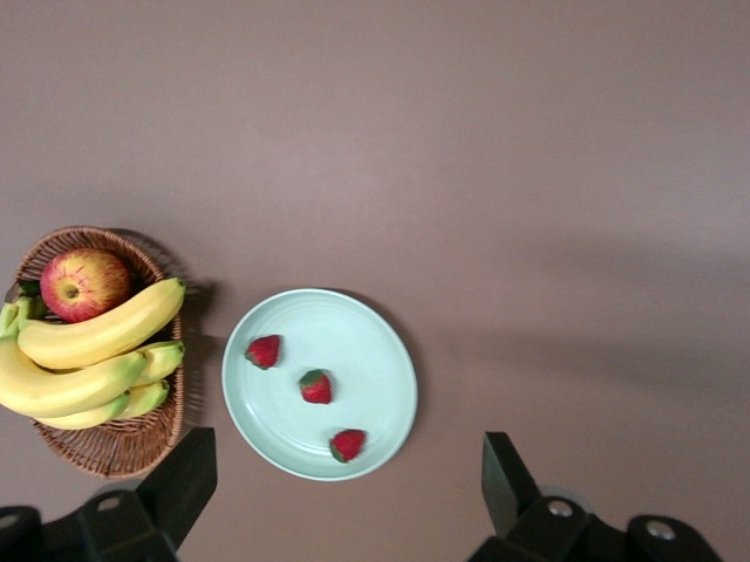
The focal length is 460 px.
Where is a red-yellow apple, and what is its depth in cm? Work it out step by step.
Pixel: (84, 283)
Edge pixels: (71, 251), (98, 315)
Span in the image = √((98 − 71)² + (315 − 251)²) = 69 px
Actual span ≈ 6.6 cm
Distance from the camera = focal length × actual span ÷ span in the image = 460 × 6.6 ÷ 69 = 44.0 cm
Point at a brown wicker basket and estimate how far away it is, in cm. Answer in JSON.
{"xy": [106, 439], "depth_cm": 52.2}
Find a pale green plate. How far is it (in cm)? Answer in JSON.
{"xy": [375, 351], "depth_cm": 44.7}
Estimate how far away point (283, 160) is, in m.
0.439
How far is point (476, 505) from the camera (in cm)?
45.6
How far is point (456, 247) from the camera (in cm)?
42.1
